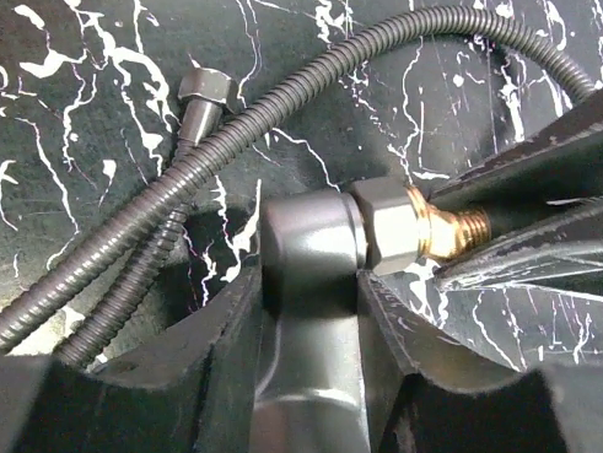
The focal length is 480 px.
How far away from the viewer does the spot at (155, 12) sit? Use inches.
Approx. 8.3 inches
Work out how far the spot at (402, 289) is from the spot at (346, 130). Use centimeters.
Approx. 8.6 centimeters
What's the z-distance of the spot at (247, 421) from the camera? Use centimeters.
Approx. 11.9 centimeters
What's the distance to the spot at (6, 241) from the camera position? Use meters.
Approx. 0.189 meters
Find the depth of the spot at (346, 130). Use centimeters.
Approx. 24.0 centimeters
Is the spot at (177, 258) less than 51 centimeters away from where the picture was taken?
Yep
